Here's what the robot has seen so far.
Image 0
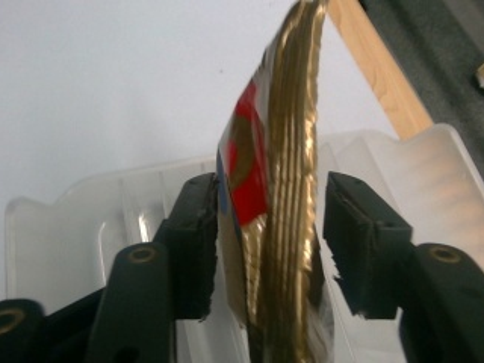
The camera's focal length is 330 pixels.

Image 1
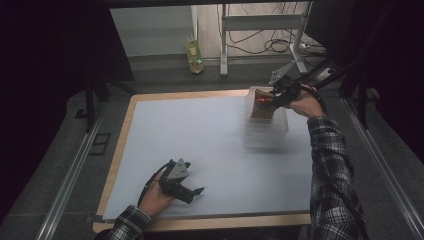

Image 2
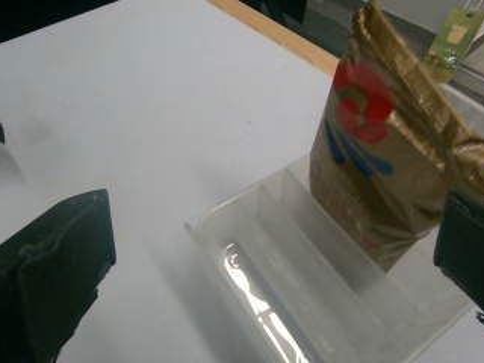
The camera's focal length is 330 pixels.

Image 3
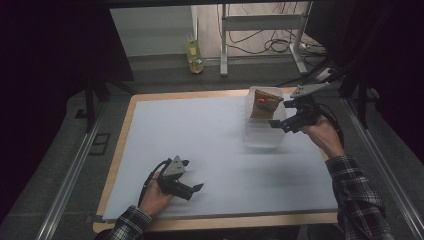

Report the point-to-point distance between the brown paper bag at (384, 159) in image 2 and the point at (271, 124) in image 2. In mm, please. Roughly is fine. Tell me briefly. Around 227 millimetres.
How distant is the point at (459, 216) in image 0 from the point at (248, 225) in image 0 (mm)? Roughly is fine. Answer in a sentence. My estimate is 175 millimetres.
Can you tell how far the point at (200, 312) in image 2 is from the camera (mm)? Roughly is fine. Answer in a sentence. I'd estimate 256 millimetres.
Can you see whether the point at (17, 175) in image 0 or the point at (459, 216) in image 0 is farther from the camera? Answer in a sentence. The farther one is the point at (17, 175) in image 0.
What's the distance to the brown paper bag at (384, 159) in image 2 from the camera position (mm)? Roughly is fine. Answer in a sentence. The depth is 151 millimetres.
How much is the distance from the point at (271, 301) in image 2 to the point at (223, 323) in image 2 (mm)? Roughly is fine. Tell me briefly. Somewhere around 41 millimetres.
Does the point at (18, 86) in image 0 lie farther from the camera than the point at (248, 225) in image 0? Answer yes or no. yes
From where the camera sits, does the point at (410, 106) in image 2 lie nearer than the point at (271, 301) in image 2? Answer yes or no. yes
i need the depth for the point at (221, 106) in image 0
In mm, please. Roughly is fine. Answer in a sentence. I'd estimate 281 millimetres.
